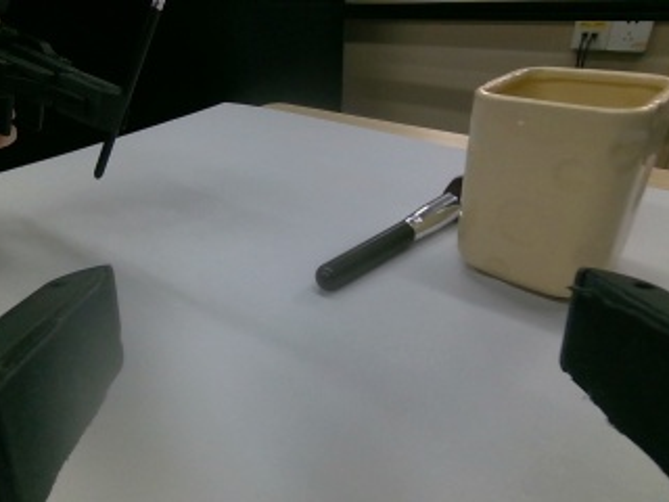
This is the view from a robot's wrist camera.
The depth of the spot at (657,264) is 29.4 cm.
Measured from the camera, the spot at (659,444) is 7.3 cm away.
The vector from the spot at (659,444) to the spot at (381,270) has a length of 22.6 cm.
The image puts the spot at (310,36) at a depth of 127.1 cm.
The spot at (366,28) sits 164.6 cm from the camera.
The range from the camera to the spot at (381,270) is 29.8 cm.
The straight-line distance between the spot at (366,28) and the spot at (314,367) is 166.3 cm.
